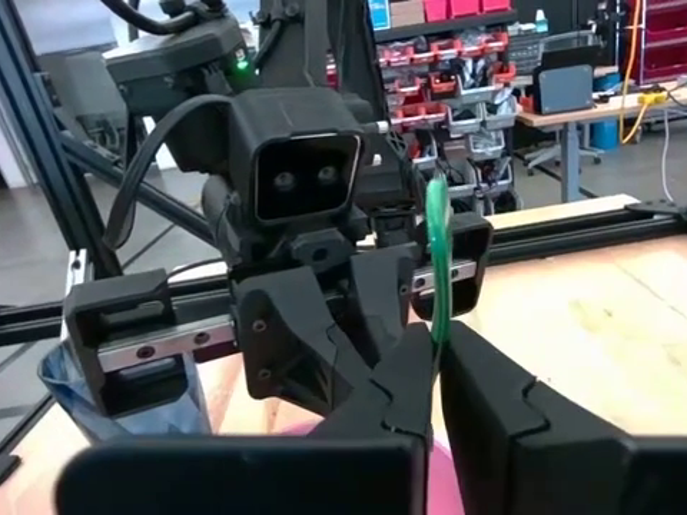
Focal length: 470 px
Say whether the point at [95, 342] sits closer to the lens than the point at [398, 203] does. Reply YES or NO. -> YES.
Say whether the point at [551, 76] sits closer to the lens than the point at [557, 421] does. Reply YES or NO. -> NO.
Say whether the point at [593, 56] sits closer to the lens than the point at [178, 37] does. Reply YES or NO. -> NO.
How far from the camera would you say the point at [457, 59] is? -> Roughly 191.8 centimetres.
